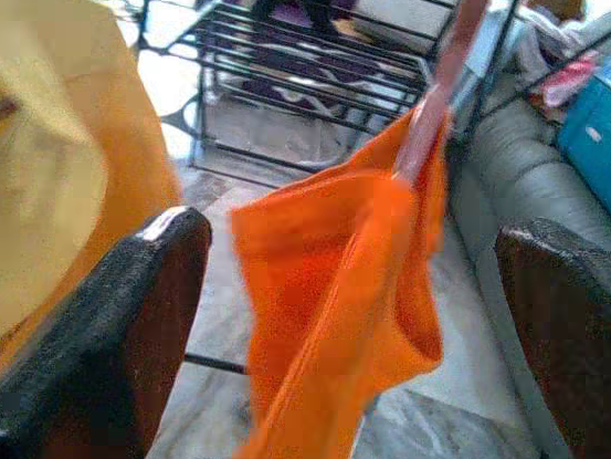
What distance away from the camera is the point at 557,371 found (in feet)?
0.267

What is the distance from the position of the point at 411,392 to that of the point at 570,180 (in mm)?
539

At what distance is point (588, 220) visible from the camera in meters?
0.837

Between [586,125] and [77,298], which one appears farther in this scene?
[586,125]

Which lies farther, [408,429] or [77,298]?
[408,429]

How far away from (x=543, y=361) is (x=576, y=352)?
0.034 feet

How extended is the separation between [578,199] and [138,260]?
3.220ft

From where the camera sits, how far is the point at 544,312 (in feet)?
0.274

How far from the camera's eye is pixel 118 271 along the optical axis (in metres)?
0.068

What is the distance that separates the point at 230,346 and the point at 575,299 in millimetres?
881

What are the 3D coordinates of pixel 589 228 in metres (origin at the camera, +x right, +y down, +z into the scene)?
(0.520, -0.002, 0.824)

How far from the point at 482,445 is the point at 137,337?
3.184 feet

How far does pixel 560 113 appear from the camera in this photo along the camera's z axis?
1.033m

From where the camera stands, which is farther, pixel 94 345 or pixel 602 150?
pixel 602 150

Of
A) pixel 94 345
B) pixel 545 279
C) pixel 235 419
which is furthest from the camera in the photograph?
pixel 235 419

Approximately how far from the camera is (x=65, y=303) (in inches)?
2.53

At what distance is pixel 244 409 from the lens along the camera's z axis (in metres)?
0.832

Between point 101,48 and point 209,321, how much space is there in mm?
774

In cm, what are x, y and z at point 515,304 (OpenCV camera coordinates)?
(4.3, 1.5, 9.3)

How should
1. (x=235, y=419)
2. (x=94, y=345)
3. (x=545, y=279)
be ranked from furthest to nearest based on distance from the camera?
(x=235, y=419) > (x=545, y=279) > (x=94, y=345)

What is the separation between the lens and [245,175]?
4.301 feet

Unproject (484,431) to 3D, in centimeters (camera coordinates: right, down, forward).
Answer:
(35.0, 39.5, 89.5)

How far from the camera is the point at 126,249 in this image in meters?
0.072
